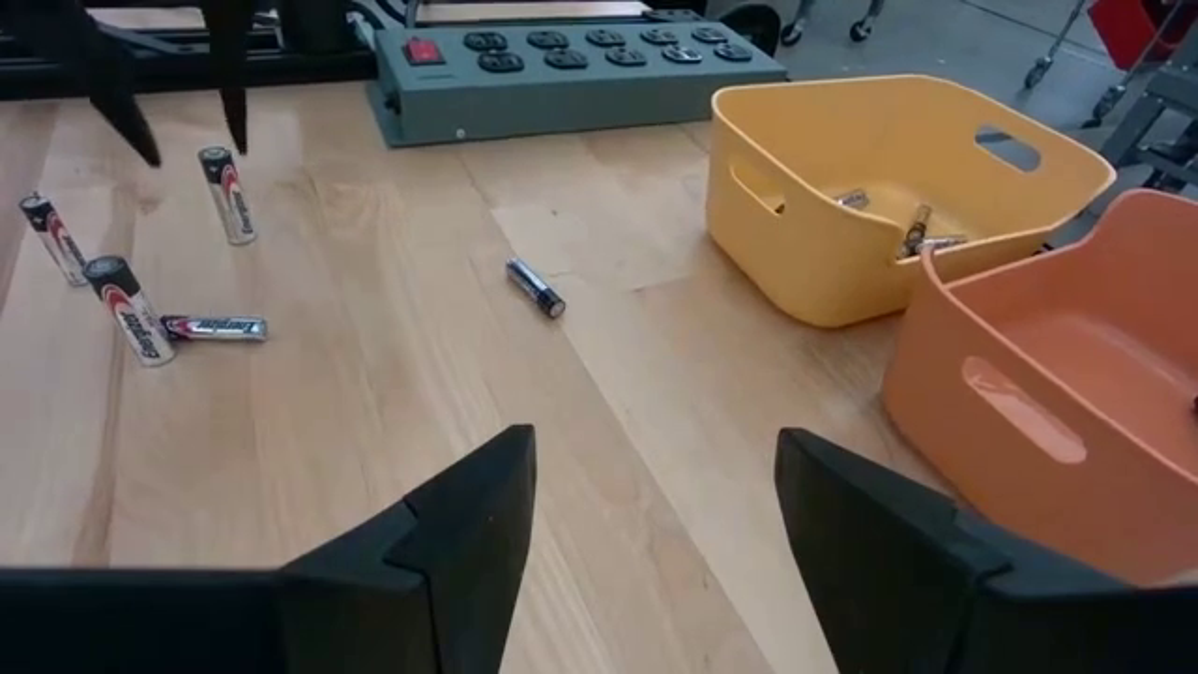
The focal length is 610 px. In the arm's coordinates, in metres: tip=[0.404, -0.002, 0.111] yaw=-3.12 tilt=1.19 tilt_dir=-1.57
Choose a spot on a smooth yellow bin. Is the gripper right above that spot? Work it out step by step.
Smooth yellow bin: at (875, 133)
Where the gripper would land: below the picture
Error right in the picture ~ 0.176 m
Error up in the picture ~ 0.328 m
Picture right, in the arm's axes = (cos(yaw), sin(yaw)) = (cos(-3.12), sin(-3.12)) = (-1.000, -0.022)
Picture up, in the arm's axes = (-sin(yaw), cos(yaw)) = (0.022, -1.000)
Move = error right * picture right + error up * picture up = 0.176 * (-1.000, -0.022) + 0.328 * (0.022, -1.000) = (-0.169, -0.332) m
Target = tip + move = (0.404, -0.002) + (-0.169, -0.332) = (0.235, -0.334) m
Length of the move = sqrt((-0.169)**2 + (-0.332)**2) = 0.373 m
Lined up (within 0.02 m)? 0.373 >= 0.02, so no
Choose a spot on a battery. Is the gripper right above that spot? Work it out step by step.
Battery: at (109, 278)
Where the gripper would land: below the picture
Error right in the picture ~ -0.192 m
Error up in the picture ~ 0.111 m
Picture right, in the arm's axes = (cos(yaw), sin(yaw)) = (cos(-3.12), sin(-3.12)) = (-1.000, -0.022)
Picture up, in the arm's axes = (-sin(yaw), cos(yaw)) = (0.022, -1.000)
Move = error right * picture right + error up * picture up = -0.192 * (-1.000, -0.022) + 0.111 * (0.022, -1.000) = (0.194, -0.107) m
Target = tip + move = (0.404, -0.002) + (0.194, -0.107) = (0.598, -0.109) m
Length of the move = sqrt(0.194**2 + (-0.107)**2) = 0.222 m
Lined up (within 0.02 m)? 0.222 >= 0.02, so no
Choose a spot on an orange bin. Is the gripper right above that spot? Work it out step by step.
Orange bin: at (1041, 384)
Where the gripper would land: below the picture
Error right in the picture ~ 0.133 m
Error up in the picture ~ 0.066 m
Picture right, in the arm's axes = (cos(yaw), sin(yaw)) = (cos(-3.12), sin(-3.12)) = (-1.000, -0.022)
Picture up, in the arm's axes = (-sin(yaw), cos(yaw)) = (0.022, -1.000)
Move = error right * picture right + error up * picture up = 0.133 * (-1.000, -0.022) + 0.066 * (0.022, -1.000) = (-0.132, -0.069) m
Target = tip + move = (0.404, -0.002) + (-0.132, -0.069) = (0.272, -0.071) m
Length of the move = sqrt((-0.132)**2 + (-0.069)**2) = 0.149 m
Lined up (within 0.02 m)? 0.149 >= 0.02, so no
